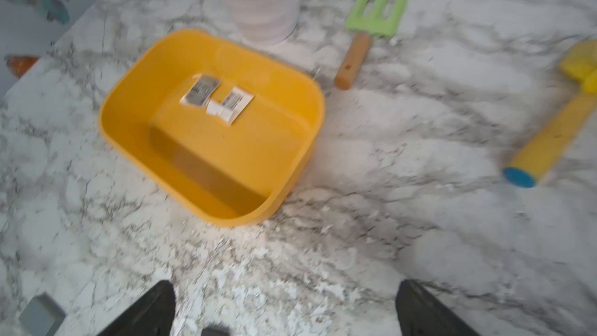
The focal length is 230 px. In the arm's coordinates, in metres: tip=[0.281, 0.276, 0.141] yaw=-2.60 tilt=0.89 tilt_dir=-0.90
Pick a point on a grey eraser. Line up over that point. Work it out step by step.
Grey eraser: at (42, 316)
Spot straight below the gripper: (304, 282)
Offset right in the image ≈ -0.280 m
Offset up in the image ≈ -0.035 m
Image right, in the arm's axes = (cos(yaw), sin(yaw)) = (cos(-2.60), sin(-2.60)) = (-0.857, -0.516)
Image up, in the arm's axes = (-sin(yaw), cos(yaw)) = (0.516, -0.857)
Move = offset right · image right + offset up · image up = -0.280 · (-0.857, -0.516) + (-0.035) · (0.516, -0.857) = (0.222, 0.174) m
Goal = tip + move = (0.281, 0.276) + (0.222, 0.174) = (0.503, 0.450) m
Length of the move = √(0.222² + 0.174²) = 0.282 m
Lined up before moving (within 0.02 m)? 0.282 ≥ 0.02, so no
